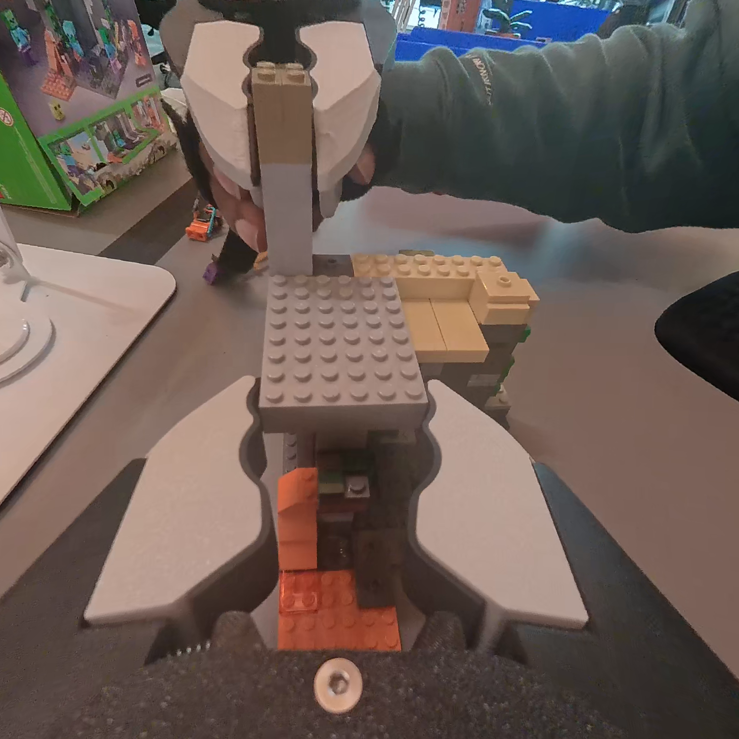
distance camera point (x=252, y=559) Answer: Its depth is about 0.065 meters.
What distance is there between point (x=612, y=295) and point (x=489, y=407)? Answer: roughly 0.223 meters
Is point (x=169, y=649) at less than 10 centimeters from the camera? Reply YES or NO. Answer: YES
